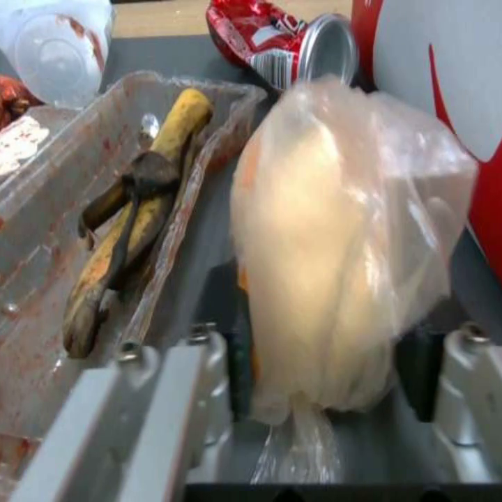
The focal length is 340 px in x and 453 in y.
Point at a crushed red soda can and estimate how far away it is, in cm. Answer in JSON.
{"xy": [260, 37], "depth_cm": 25.4}
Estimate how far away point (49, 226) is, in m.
0.170
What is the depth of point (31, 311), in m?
0.150
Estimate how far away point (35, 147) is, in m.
0.203
